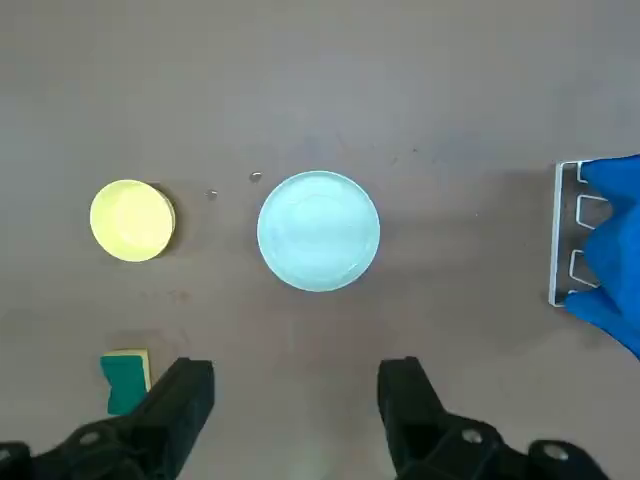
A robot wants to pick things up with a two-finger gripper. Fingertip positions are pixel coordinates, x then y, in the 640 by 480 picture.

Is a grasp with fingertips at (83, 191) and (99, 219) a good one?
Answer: No

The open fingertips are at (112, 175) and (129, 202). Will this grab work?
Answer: Yes

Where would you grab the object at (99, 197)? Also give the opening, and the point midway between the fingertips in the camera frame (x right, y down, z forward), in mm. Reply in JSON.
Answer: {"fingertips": [[138, 231], [155, 269]], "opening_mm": 64, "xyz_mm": [-270, 11, 591]}

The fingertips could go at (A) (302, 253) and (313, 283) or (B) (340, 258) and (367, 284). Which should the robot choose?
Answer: B

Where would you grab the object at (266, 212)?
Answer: [[327, 267], [334, 297]]

